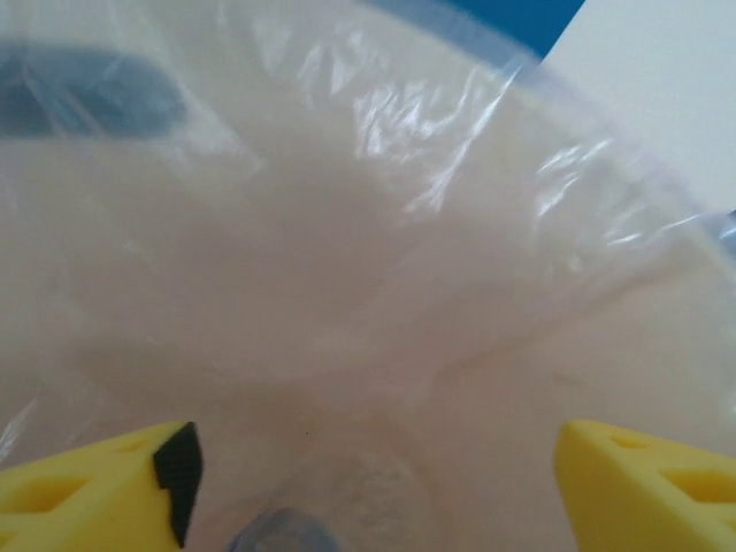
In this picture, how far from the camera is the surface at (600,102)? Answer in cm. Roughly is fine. 18 cm
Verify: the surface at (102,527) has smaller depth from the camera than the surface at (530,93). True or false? true
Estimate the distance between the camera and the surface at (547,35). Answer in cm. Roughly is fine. 16 cm
